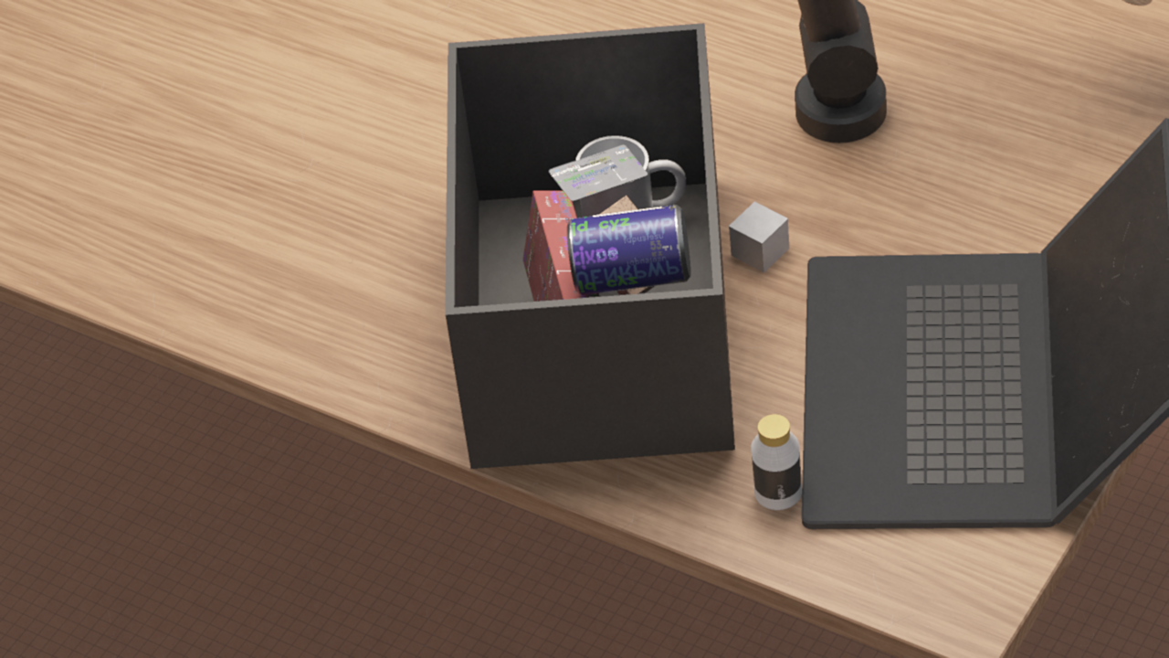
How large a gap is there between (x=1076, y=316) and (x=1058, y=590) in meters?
1.073

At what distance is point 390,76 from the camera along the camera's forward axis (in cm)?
381.9

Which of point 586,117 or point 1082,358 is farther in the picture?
point 586,117

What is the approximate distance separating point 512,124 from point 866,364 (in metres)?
0.452

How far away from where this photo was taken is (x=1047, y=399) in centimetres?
339.5

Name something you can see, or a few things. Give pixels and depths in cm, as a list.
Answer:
- can (628, 249): 329.4 cm
- laptop (990, 369): 342.9 cm

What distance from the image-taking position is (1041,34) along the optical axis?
3776mm

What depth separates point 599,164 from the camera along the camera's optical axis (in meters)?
3.508

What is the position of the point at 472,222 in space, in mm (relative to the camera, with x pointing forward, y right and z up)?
(3560, -114, 109)

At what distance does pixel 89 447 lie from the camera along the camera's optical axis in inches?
186.05

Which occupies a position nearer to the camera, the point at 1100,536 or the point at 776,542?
the point at 776,542

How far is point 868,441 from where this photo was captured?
11.088 ft

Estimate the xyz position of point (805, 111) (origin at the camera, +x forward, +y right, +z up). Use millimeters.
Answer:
(3677, 233, 229)

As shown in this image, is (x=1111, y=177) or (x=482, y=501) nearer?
(x=1111, y=177)

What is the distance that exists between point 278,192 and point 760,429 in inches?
27.10

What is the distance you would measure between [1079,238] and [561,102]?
0.546 metres

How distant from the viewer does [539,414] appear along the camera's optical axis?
3359 mm

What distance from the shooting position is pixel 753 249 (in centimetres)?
355.1
